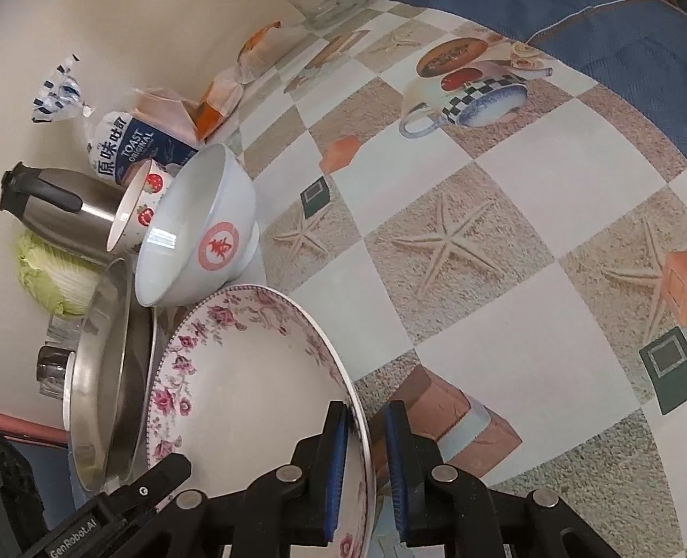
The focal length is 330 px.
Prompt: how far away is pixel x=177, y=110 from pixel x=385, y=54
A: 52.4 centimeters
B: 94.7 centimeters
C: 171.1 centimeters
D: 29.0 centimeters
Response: D

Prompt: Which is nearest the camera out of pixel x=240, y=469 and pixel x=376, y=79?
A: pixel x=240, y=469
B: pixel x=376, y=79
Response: A

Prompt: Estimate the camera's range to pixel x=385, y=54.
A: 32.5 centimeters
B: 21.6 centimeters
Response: B

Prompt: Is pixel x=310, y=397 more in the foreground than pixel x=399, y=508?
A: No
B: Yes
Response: A

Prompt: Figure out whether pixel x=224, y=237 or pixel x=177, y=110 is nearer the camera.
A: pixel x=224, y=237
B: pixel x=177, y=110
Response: A

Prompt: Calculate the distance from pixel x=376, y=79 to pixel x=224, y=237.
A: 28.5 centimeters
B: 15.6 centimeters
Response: B

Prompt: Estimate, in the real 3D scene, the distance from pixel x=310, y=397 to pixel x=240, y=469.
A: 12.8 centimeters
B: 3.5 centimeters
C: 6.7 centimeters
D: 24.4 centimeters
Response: C

